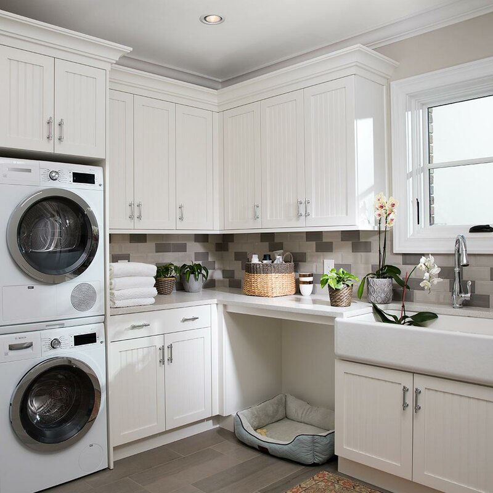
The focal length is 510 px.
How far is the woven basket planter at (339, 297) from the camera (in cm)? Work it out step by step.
Opposite edges: (328, 295), (352, 295)
True size ≈ 13.2 cm
Apparent size = 352 − 328 = 24 px
Distance from the camera = focal length × true size / apparent size = 510 × 13.2 / 24 = 280.5 cm
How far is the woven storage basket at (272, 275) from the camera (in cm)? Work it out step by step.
Opposite edges: (243, 275), (295, 275)
True size ≈ 34.6 cm
Apparent size = 295 − 243 = 52 px
Distance from the camera = focal length × true size / apparent size = 510 × 34.6 / 52 = 339.3 cm
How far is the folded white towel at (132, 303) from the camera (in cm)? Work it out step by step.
Opposite edges: (109, 304), (155, 301)
True size ≈ 26.9 cm
Apparent size = √((155 − 109)² + (304 − 301)²) = 46 px
Distance from the camera = focal length × true size / apparent size = 510 × 26.9 / 46 = 298.2 cm
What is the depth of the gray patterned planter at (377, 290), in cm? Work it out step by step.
Opposite edges: (379, 278), (379, 304)
True size ≈ 15.1 cm
Apparent size = 304 − 278 = 26 px
Distance from the camera = focal length × true size / apparent size = 510 × 15.1 / 26 = 296.2 cm
